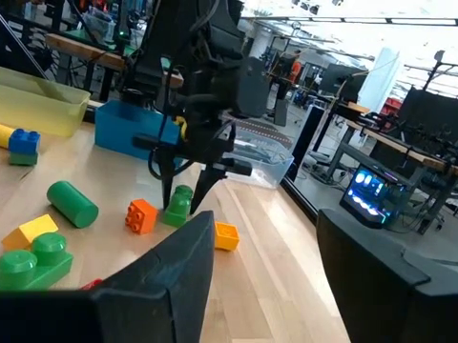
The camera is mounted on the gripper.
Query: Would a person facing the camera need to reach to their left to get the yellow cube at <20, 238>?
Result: no
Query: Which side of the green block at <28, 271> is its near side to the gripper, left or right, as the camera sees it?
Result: right
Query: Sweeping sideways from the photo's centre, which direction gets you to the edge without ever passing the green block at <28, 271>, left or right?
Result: right
